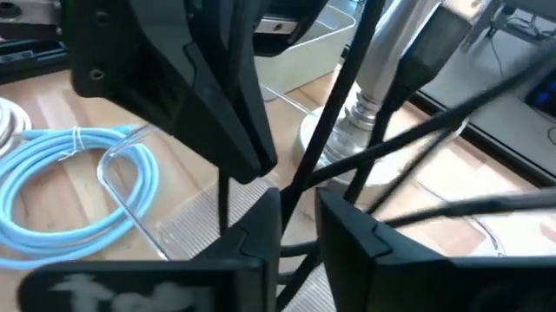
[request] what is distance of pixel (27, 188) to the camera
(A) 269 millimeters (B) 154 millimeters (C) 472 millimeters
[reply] A
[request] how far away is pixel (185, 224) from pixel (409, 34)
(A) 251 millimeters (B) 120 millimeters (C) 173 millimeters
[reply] A
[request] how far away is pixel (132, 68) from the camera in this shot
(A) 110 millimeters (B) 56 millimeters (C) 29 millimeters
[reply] A
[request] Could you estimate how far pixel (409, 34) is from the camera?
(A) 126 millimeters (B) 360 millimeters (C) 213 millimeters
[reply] C
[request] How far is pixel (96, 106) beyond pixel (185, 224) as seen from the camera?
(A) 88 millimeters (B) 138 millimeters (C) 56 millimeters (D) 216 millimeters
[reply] A
